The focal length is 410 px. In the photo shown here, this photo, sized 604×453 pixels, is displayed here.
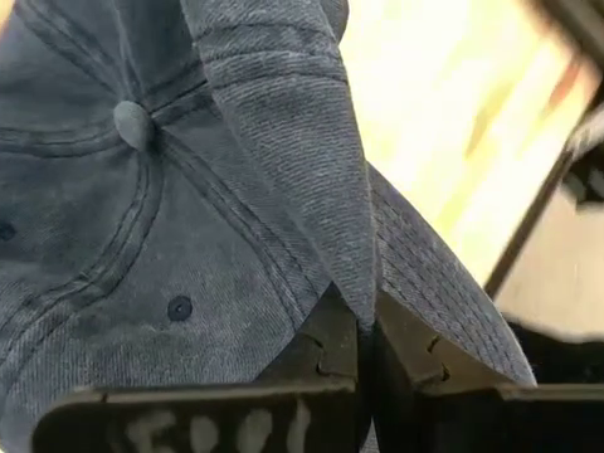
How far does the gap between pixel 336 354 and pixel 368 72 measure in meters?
0.417

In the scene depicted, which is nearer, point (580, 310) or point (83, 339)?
point (83, 339)

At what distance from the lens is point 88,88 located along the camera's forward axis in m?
0.154

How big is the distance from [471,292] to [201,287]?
3.23 inches

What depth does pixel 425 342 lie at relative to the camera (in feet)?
0.231

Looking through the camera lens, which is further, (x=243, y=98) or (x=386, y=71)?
(x=386, y=71)

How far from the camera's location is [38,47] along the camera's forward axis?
15.3cm

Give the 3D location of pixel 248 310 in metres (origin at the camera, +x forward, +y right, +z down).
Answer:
(0.122, -0.016, 0.025)

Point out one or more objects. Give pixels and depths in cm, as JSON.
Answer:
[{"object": "top button", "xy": [135, 123], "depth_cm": 14.3}]

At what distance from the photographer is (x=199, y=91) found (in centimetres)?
14.3

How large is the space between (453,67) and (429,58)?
34 mm

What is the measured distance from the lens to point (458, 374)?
2.34 inches

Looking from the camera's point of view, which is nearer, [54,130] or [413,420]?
[413,420]

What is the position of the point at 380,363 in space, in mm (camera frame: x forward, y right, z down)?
(78, 15, 27)

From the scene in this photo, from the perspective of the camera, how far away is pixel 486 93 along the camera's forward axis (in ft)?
1.579

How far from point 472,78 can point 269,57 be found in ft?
1.471

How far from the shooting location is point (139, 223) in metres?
0.143

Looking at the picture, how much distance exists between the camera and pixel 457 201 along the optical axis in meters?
0.471
